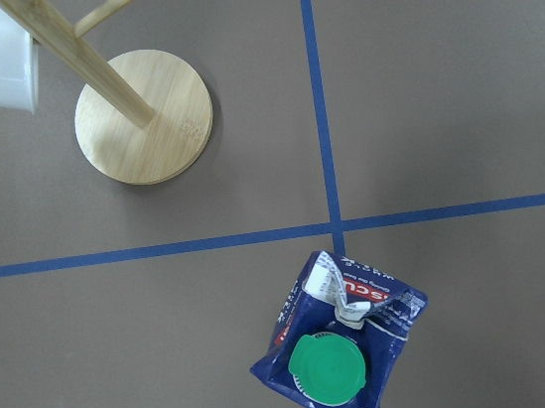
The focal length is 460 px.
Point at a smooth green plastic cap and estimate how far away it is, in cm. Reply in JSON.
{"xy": [326, 364], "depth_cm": 21.0}
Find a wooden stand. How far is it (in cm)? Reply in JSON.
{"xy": [143, 108], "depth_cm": 40.1}
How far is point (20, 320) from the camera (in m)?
0.42
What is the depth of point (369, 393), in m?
0.22
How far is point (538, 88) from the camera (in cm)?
41.9
